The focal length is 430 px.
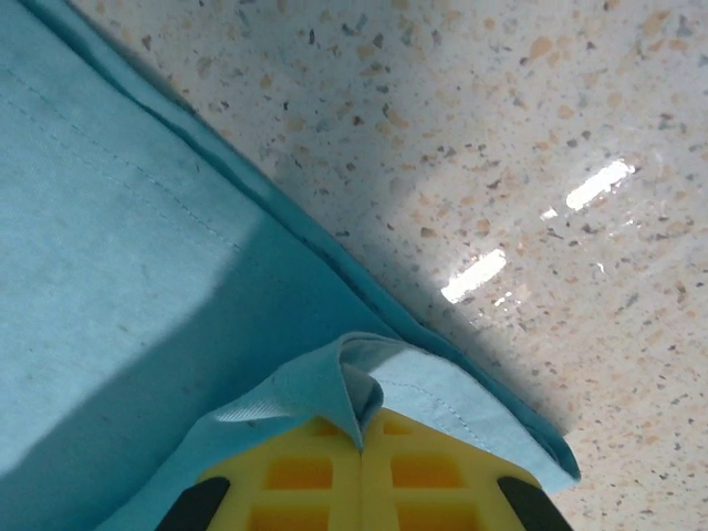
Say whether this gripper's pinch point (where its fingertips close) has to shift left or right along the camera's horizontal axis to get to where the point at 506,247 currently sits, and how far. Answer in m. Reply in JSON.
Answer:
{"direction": "right", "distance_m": 0.037}

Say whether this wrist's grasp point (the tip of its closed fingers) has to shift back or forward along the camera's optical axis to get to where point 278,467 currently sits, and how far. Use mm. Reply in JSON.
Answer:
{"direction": "back", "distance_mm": 23}

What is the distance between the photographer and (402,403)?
0.131m

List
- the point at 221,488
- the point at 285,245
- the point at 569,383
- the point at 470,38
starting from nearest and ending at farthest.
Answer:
the point at 221,488, the point at 470,38, the point at 285,245, the point at 569,383

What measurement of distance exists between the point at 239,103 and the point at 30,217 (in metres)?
0.067

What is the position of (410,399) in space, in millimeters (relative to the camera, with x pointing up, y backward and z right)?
(-39, -130, 17)

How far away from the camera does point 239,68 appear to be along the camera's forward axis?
92mm

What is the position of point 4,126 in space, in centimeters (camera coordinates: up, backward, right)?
(3.4, -10.1, -8.2)

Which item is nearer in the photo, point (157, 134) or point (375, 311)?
point (157, 134)

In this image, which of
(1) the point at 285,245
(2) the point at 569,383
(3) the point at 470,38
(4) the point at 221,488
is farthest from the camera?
(2) the point at 569,383

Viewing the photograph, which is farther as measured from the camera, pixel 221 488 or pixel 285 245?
pixel 285 245

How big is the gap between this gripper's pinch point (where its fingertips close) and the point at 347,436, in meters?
0.018

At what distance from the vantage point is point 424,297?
12.0 cm

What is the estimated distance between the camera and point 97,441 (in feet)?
0.522

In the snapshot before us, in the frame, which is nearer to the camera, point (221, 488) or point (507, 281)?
point (221, 488)

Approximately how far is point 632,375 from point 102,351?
16.6cm

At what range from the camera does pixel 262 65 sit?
0.091 m

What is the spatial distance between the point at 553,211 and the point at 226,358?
10.2 cm

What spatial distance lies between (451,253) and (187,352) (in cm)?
8.6

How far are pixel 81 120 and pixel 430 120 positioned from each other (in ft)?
0.263

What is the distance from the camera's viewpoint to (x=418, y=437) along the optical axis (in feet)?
0.247

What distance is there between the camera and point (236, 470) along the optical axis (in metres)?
0.065

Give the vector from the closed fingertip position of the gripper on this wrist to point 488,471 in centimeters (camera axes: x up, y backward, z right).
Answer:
(0.5, 2.9, 1.8)

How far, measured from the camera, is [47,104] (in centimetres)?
9.8

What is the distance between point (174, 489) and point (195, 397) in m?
0.041

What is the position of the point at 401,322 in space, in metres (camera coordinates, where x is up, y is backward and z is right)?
(-0.015, -0.123, 0.013)

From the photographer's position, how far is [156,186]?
0.350 ft
